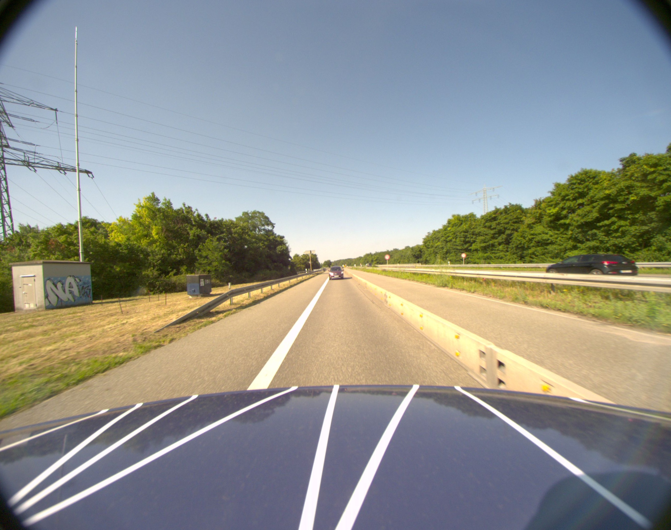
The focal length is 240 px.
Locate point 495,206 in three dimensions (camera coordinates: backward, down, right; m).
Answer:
(-35.83, -9.26, 24.07)

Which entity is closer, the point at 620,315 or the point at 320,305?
the point at 620,315

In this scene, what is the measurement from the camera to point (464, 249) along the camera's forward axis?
46220mm

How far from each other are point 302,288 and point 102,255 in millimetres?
17587

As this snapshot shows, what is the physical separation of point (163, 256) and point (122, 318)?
19331mm

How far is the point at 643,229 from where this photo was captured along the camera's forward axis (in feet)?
61.5

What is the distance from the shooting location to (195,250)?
28.1m

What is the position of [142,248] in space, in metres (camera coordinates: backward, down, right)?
(-23.69, -1.92, -19.54)

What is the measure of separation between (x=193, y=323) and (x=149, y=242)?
2538 centimetres

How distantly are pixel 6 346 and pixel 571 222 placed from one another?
126ft

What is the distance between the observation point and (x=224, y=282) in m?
28.2

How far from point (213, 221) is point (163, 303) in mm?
20163

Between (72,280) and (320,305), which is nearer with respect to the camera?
(320,305)

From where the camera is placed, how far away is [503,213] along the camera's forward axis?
37.3 m

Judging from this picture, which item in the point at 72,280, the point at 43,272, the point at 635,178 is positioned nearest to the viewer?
the point at 43,272

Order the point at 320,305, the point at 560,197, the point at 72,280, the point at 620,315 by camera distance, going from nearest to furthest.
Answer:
the point at 620,315 → the point at 320,305 → the point at 72,280 → the point at 560,197

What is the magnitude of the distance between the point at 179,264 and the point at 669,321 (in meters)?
33.6

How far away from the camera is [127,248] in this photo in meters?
23.2

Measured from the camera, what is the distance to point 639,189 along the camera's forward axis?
18370 millimetres

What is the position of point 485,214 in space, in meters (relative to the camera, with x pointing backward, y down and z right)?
(-38.91, -8.73, 24.49)

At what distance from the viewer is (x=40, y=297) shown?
44.9 feet

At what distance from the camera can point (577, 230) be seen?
23.3 metres

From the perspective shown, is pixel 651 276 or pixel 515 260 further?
pixel 515 260
